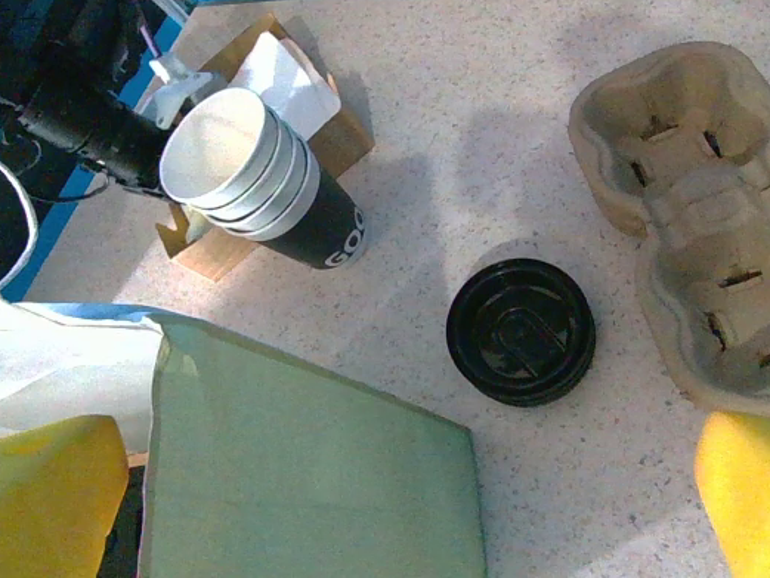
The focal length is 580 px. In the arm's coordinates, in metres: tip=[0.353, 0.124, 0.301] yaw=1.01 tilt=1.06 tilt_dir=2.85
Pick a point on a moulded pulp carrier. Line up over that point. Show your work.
Moulded pulp carrier: pixel (708, 223)
Going straight down, the gripper lands at: (635, 535)
Offset right in the picture: about 0.073 m
Offset up in the picture: about 0.136 m
Picture right, in the arm's axes = (cos(yaw), sin(yaw)) = (cos(1.01), sin(1.01)) = (0.532, 0.847)
Picture up, in the arm's axes = (-sin(yaw), cos(yaw)) = (-0.847, 0.532)
Move = offset right * picture right + offset up * picture up = 0.073 * (0.532, 0.847) + 0.136 * (-0.847, 0.532) = (-0.076, 0.134) m
New position = tip + move = (0.353, 0.124) + (-0.076, 0.134) = (0.277, 0.258) m
Distance to move = sqrt((-0.076)^2 + 0.134^2) = 0.154 m
Lined up already (within 0.02 m)? 0.154 >= 0.02, so no
